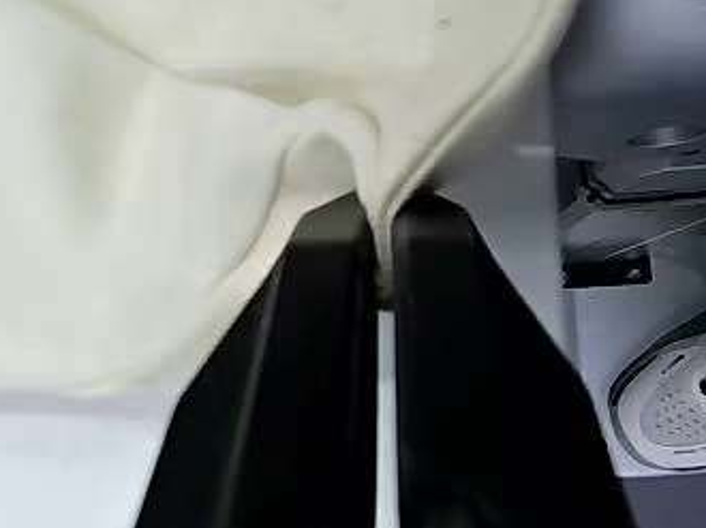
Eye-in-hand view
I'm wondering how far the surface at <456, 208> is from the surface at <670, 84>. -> 0.089 m
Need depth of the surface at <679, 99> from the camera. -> The surface at <679, 99> sits about 0.141 m away.
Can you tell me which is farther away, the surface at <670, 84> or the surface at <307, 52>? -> The surface at <670, 84> is farther.
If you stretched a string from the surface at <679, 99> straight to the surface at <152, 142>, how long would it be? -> Close to 0.116 m.
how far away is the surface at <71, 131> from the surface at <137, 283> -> Estimated: 0.035 m.
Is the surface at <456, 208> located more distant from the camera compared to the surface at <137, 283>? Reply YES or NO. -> NO
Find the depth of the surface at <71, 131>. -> Looks like 0.135 m.
